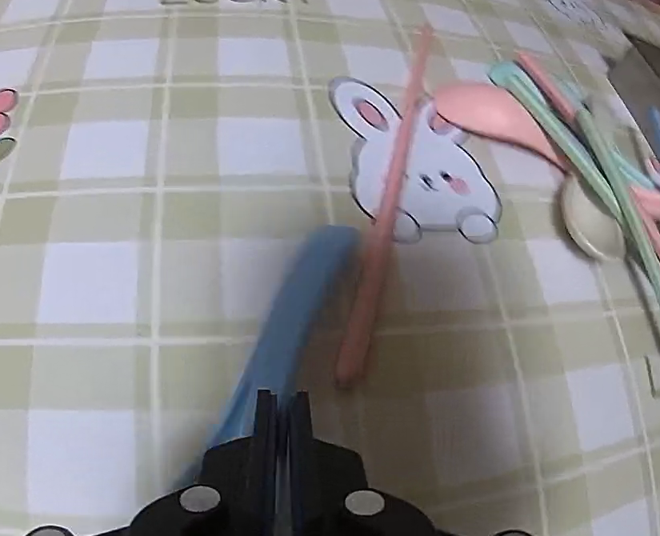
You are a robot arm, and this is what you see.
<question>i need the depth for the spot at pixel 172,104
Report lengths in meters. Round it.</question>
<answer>Its depth is about 0.20 meters.</answer>
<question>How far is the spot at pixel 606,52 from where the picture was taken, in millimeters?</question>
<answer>Estimated at 339 millimeters.</answer>
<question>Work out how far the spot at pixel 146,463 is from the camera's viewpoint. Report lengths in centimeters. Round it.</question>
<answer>The camera is 13 centimeters from the spot at pixel 146,463.</answer>
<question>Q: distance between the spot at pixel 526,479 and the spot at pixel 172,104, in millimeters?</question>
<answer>They're about 211 millimeters apart.</answer>
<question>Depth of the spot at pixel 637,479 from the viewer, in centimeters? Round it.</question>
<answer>17 centimeters or so.</answer>
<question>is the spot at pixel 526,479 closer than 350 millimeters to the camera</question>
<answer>yes</answer>
